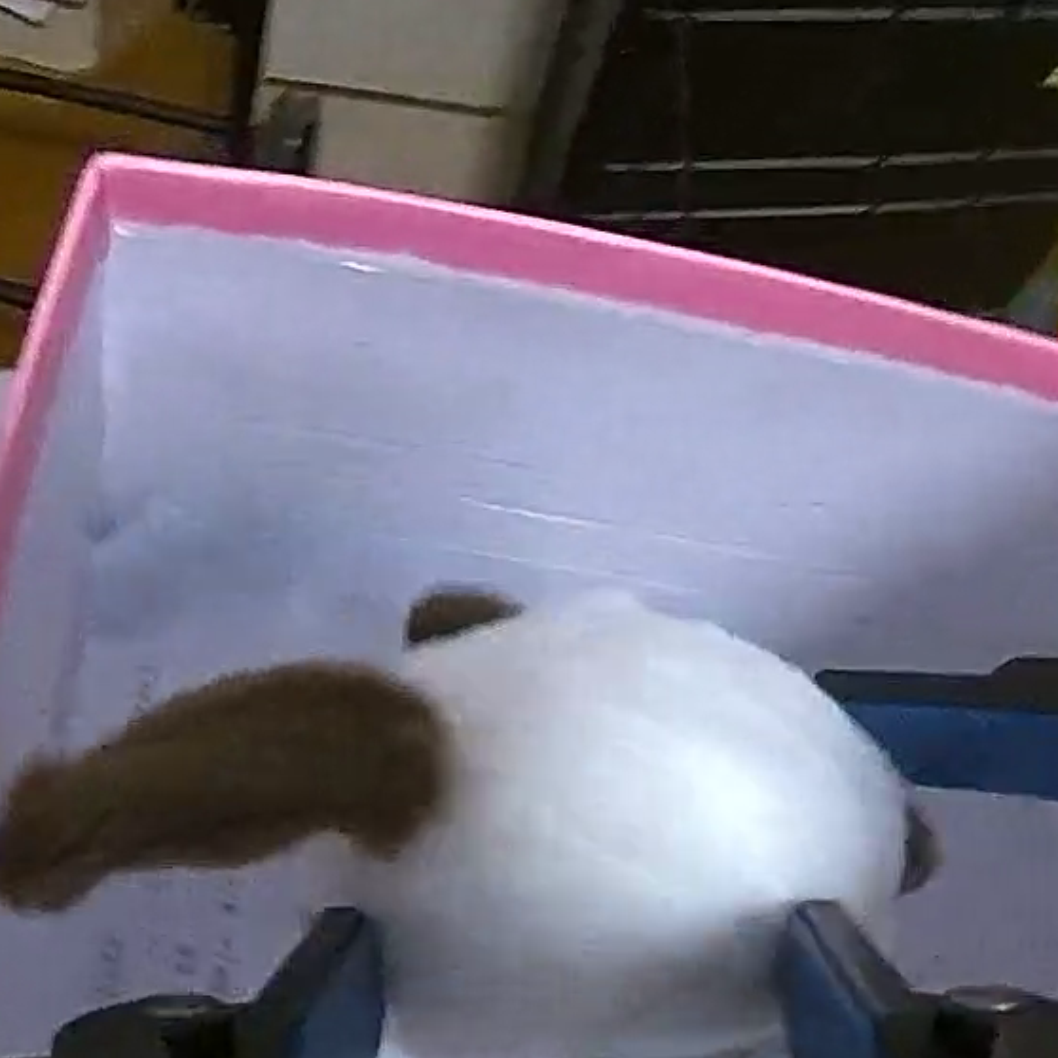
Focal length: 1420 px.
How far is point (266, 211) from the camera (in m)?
0.18
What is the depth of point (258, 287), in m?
0.20
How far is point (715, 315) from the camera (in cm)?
20.2
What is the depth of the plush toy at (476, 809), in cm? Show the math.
Actual span ≈ 5.0 cm
Opposite edges: (400, 1001), (558, 605)
Span in the image = √((558 − 400)² + (1001 − 605)²) = 426 px
Distance = focal length × actual span ÷ span in the image = 1420 × 5.0 ÷ 426 = 16.7 cm
